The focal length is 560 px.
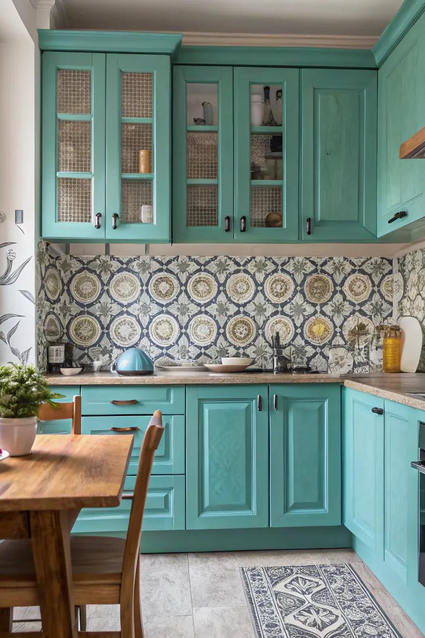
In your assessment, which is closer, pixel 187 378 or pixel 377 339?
pixel 187 378

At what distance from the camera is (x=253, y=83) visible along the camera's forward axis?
310 centimetres

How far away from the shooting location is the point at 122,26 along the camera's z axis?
3199 mm

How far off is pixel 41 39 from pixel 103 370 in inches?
71.1

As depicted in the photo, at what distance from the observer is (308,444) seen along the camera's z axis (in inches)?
114

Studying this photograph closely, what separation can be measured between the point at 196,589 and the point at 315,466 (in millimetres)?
867

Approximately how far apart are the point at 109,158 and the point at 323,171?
118 centimetres

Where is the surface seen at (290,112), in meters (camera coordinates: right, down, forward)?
(0.43, -1.14, 3.10)

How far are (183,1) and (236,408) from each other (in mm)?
2131

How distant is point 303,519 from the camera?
2875 mm

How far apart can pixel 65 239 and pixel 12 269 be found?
0.34 meters

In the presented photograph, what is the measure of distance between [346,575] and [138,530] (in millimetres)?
1527

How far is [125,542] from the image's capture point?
5.16ft

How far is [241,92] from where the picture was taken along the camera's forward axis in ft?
10.1

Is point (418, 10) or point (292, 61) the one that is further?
point (292, 61)

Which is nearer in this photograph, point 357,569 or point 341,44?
point 357,569

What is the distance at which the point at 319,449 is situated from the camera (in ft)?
9.52

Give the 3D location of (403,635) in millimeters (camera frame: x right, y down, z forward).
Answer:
(724, 1197, 2105)

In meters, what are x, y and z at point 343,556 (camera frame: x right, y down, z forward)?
(0.67, 1.21, 2.84)

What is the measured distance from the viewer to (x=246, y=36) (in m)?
3.24

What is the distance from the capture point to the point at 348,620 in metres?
2.20
